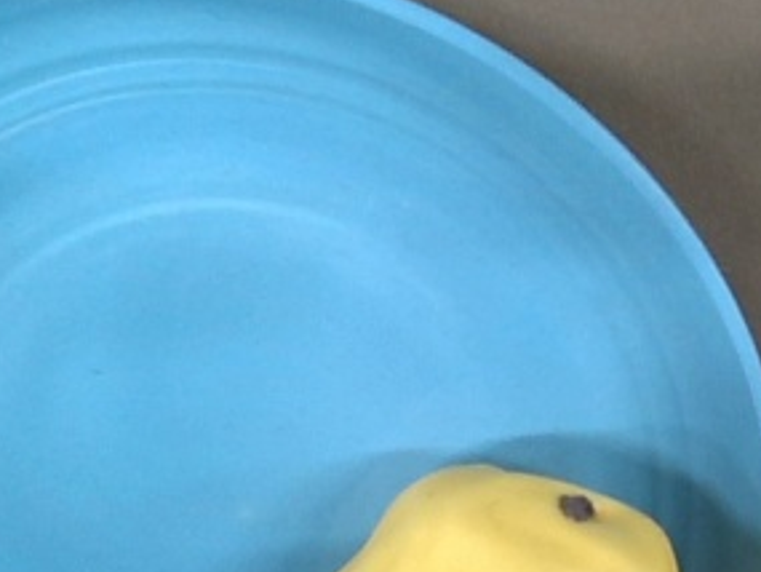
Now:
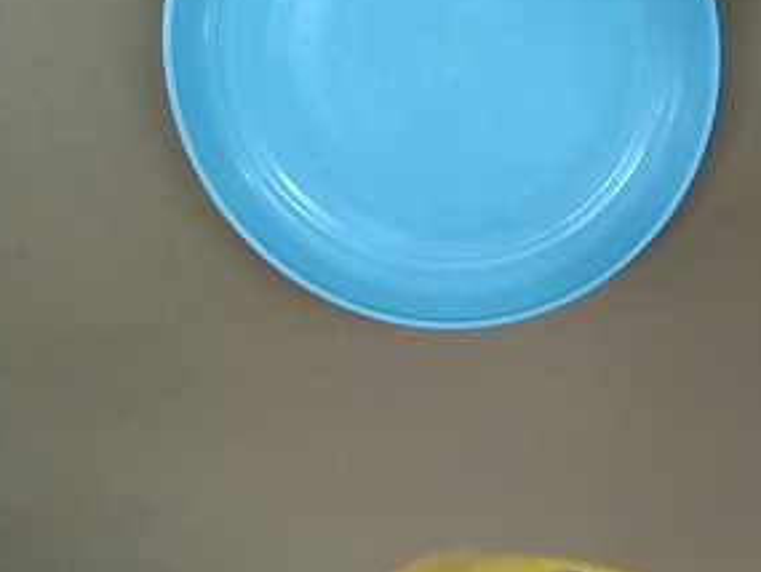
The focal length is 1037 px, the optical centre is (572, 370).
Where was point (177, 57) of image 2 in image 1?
out of view
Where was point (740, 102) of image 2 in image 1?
out of view
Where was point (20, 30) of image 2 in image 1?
out of view
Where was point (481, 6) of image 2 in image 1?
[307, 409]
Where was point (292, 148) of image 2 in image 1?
out of view
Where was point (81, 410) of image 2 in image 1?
out of view
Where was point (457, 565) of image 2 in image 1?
moved
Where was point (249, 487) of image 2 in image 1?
out of view
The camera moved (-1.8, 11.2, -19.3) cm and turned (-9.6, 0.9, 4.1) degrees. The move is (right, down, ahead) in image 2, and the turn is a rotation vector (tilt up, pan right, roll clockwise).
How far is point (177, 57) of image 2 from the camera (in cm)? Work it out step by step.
In image 1: out of view, so can't triangulate
Depth ≈ 36.3 cm
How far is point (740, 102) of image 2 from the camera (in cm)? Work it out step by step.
In image 1: out of view, so can't triangulate
Depth ≈ 40.7 cm
